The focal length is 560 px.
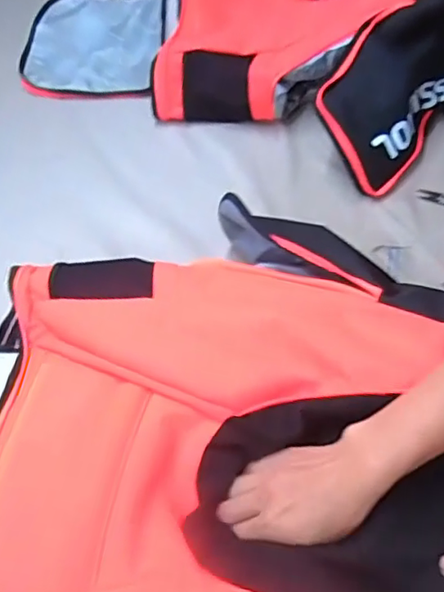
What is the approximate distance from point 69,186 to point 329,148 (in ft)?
1.25

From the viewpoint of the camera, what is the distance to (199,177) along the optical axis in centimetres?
83.3

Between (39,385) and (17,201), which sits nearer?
(39,385)

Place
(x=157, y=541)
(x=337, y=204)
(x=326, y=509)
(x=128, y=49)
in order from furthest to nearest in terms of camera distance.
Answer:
(x=128, y=49)
(x=337, y=204)
(x=157, y=541)
(x=326, y=509)

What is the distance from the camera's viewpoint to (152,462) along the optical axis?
1.754ft

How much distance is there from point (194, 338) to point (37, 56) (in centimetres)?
69.0

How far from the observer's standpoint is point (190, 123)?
88.6 centimetres

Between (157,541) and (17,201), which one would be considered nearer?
(157,541)

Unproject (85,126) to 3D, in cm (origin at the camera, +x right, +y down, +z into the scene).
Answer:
(-20.5, -26.5, 88.3)

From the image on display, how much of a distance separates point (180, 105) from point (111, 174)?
0.16m

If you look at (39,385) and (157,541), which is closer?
(157,541)

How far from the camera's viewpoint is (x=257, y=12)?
928 mm

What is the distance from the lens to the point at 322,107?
0.73 metres

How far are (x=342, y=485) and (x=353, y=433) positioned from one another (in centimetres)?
4.2

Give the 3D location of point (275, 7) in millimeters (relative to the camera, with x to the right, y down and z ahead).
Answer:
(92, -481, 913)

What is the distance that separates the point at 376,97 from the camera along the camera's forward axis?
0.76 m

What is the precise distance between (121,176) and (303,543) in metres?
0.57

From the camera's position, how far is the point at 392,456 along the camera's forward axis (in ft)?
1.42

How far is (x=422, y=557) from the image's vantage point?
44.5 centimetres

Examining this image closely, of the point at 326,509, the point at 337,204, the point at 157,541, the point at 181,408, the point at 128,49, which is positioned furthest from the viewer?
the point at 128,49

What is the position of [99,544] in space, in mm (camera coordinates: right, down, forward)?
(-100, 208, 495)

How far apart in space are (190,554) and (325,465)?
132 mm

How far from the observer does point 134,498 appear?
20.40 inches
